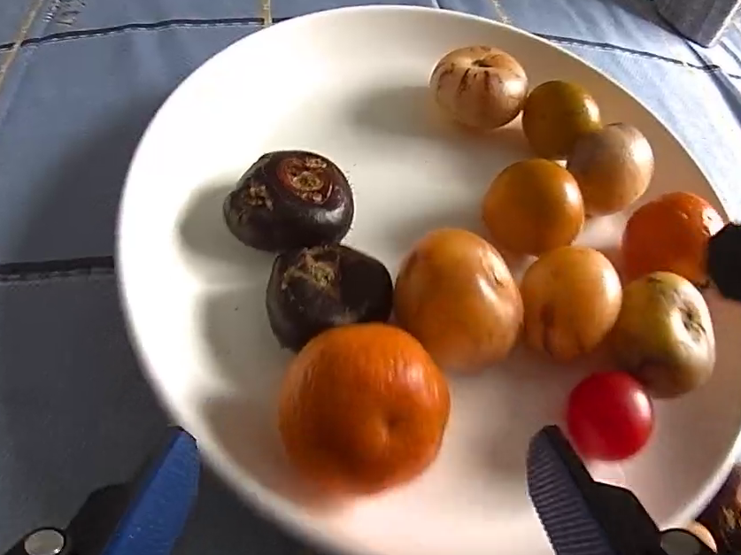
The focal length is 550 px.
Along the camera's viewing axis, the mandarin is 13 cm out.
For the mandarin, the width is 5 cm.
